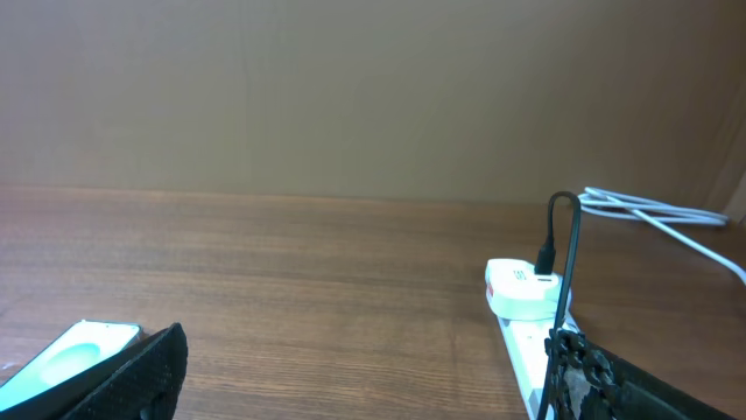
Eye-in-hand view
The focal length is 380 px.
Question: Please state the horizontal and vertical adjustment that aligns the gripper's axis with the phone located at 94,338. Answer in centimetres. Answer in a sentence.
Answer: You'd move 24.7 centimeters left and 17.4 centimeters down.

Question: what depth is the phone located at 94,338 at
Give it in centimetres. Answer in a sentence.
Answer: Its depth is about 33.6 centimeters.

